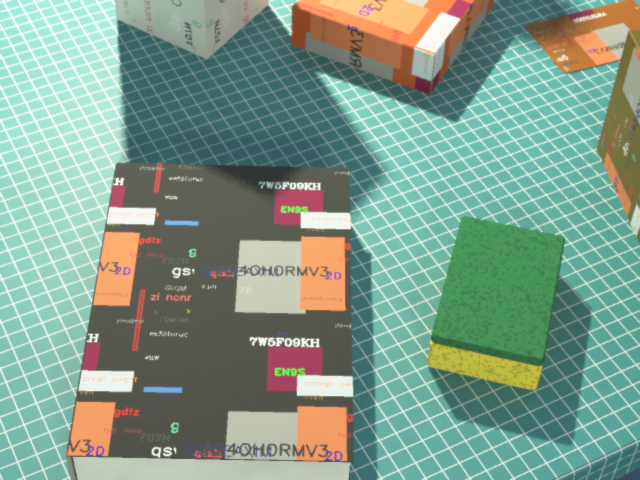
Please estimate how far the book at (219, 328) lies from the sponge at (497, 303). I need it in m.
Answer: 0.14 m
From where this photo was taken, how far away is the book at (219, 328)? I need it in m.
Answer: 0.60 m
Measure the surface at (422, 206) to the surface at (224, 255), straight line. I need it in m.
Answer: 0.14 m
Estimate the distance between the camera and the surface at (224, 255). I need it in m.
Answer: 0.63 m
